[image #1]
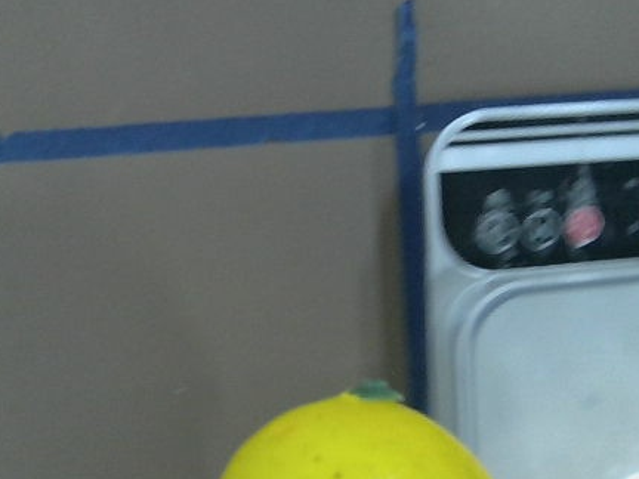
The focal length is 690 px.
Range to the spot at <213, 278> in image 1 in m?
0.249
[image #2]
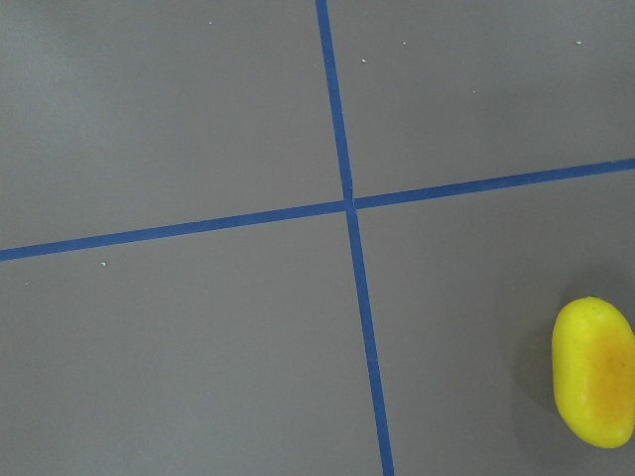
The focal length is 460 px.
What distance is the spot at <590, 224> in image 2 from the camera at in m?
0.411
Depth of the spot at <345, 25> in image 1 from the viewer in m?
0.255
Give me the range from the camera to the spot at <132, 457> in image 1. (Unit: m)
0.247
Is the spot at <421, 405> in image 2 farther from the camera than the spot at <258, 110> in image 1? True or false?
true
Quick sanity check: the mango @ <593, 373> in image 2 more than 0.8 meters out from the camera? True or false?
false
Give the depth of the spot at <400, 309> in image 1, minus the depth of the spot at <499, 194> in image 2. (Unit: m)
-0.160
